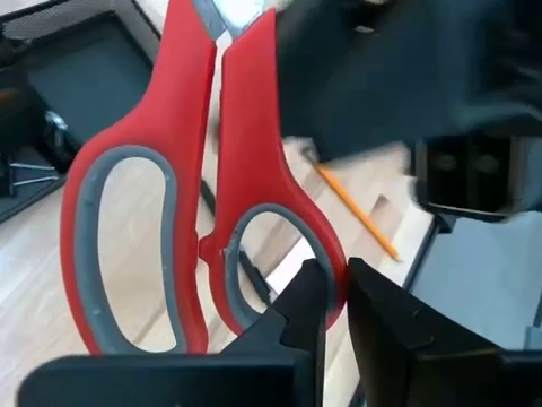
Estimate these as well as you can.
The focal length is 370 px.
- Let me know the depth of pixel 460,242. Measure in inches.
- The depth of pixel 460,242 is 74.3 inches.
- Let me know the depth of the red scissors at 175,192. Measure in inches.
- The depth of the red scissors at 175,192 is 3.7 inches.
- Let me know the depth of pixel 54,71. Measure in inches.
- The depth of pixel 54,71 is 12.1 inches.
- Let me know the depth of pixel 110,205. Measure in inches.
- The depth of pixel 110,205 is 12.4 inches.
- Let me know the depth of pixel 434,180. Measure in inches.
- The depth of pixel 434,180 is 6.5 inches.
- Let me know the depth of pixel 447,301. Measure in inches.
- The depth of pixel 447,301 is 70.4 inches.
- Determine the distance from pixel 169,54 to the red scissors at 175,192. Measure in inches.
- Between pixel 169,54 and the red scissors at 175,192, the distance is 1.3 inches.
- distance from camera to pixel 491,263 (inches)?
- The photo places pixel 491,263 at a depth of 78.3 inches.
